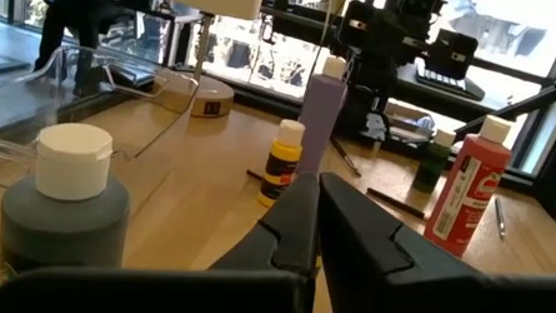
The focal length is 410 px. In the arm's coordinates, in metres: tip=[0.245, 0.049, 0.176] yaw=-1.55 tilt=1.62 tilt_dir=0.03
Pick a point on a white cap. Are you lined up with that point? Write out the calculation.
White cap: pixel (75, 144)
Going straight down, the gripper lands: below the picture
Gap right in the picture ~ -0.091 m
Gap up in the picture ~ 0.064 m
Picture right, in the arm's axes = (cos(yaw), sin(yaw)) = (cos(-1.55), sin(-1.55)) = (0.021, -1.000)
Picture up, in the arm's axes = (-sin(yaw), cos(yaw)) = (1.000, 0.021)
Move = gap right * picture right + gap up * picture up = -0.091 * (0.021, -1.000) + 0.064 * (1.000, 0.021) = (0.062, 0.092) m
Goal = tip + move = (0.245, 0.049) + (0.062, 0.092) = (0.307, 0.141) m
Length of the move = sqrt(0.062**2 + 0.092**2) = 0.111 m
Lined up (within 0.02 m)? 0.111 >= 0.02, so no
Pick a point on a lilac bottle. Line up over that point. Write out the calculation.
Lilac bottle: pixel (325, 95)
Going straight down, the gripper lands: below the picture
Gap right in the picture ~ 0.068 m
Gap up in the picture ~ 0.407 m
Picture right, in the arm's axes = (cos(yaw), sin(yaw)) = (cos(-1.55), sin(-1.55)) = (0.021, -1.000)
Picture up, in the arm's axes = (-sin(yaw), cos(yaw)) = (1.000, 0.021)
Move = gap right * picture right + gap up * picture up = 0.068 * (0.021, -1.000) + 0.407 * (1.000, 0.021) = (0.408, -0.059) m
Goal = tip + move = (0.245, 0.049) + (0.408, -0.059) = (0.653, -0.010) m
Length of the move = sqrt(0.408**2 + (-0.059)**2) = 0.412 m
Already lined up (within 0.02 m)? 0.412 >= 0.02, so no
